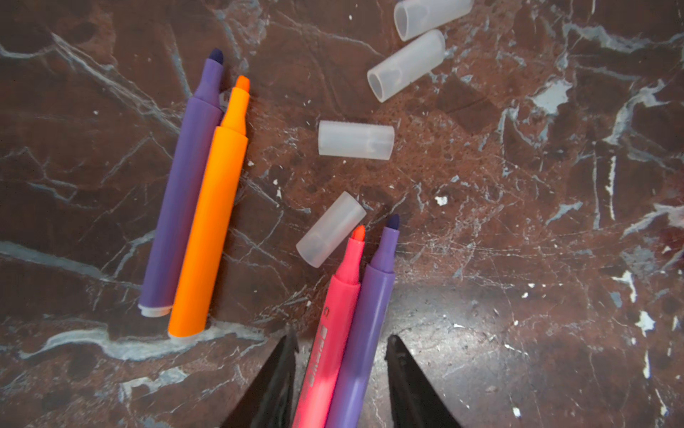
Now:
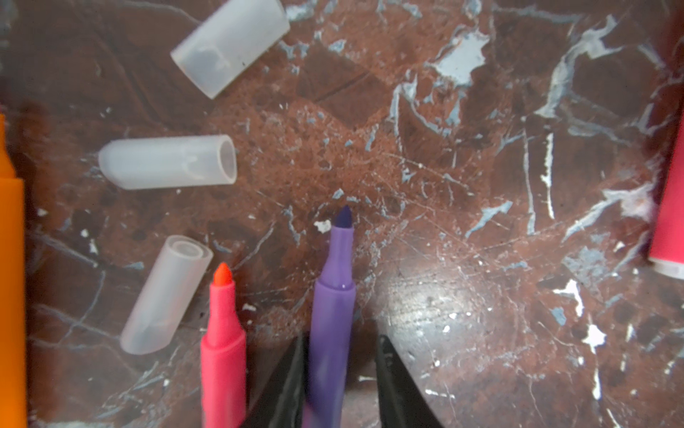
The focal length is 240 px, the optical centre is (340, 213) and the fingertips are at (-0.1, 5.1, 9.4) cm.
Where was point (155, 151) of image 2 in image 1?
[350, 130]
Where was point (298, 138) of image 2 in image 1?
[432, 136]
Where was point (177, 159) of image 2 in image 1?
[364, 138]
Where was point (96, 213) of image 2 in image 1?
[286, 169]
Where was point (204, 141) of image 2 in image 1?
[382, 128]
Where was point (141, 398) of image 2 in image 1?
[288, 312]
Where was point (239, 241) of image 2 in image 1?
[380, 203]
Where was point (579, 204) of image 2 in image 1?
[635, 211]
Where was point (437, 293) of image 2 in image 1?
[520, 265]
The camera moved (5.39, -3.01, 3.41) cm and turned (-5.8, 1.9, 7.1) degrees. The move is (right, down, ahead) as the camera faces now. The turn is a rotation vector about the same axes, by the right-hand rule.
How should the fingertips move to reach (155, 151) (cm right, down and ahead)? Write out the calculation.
Match in image 1: (350, 130)
Lens distortion: small
With the camera's turn undone = (350, 130) rotated by (5.8, -1.9, -7.1) degrees = (330, 102)
Shift in x = 330 - 155 = 175 px
Pixels from centre = 330 - 340 = -10 px
Depth = (focal length · move right - pixels from centre · move ahead) / shift = (240 · 5.39 - (-10) · 3.41) / 175 = (1293.6 - (-34.1)) / 175 = 1327.7 / 175 = 7.6 cm
Right of the camera = (x - centre x) · depth / focal length = (155 - 340) · 7.6 / 240 = -5.9 cm
Down from the camera = (y - centre y) · depth / focal length = (151 - 213) · 7.6 / 240 = -2.0 cm
Offset = (right, down, depth) - fingertips = (-5.9, -2.0, 7.6) - (-0.1, 5.1, 9.4) = (-5.8, -7.1, -1.8) cm
If I closed now, would that point be between the fingertips? no
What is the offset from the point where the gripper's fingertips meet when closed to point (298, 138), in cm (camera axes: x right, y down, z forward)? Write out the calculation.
Match in image 1: (432, 136)
Lens distortion: small
With the camera's turn undone = (432, 136) rotated by (5.8, -1.9, -7.1) degrees = (415, 99)
Shift in x = 415 - 298 = 117 px
Pixels from centre = 415 - 340 = 75 px
Depth = (focal length · move right - pixels from centre · move ahead) / shift = (240 · 5.39 - 75 · 3.41) / 117 = (1293.6 - 255.75) / 117 = 1037.85 / 117 = 8.9 cm
Right of the camera ≈ -1.6 cm
Down from the camera ≈ -2.5 cm
Offset = (right, down, depth) - fingertips = (-1.6, -2.5, 8.9) - (-0.1, 5.1, 9.4) = (-1.5, -7.6, -0.5) cm
If I closed now, would that point be between the fingertips? no
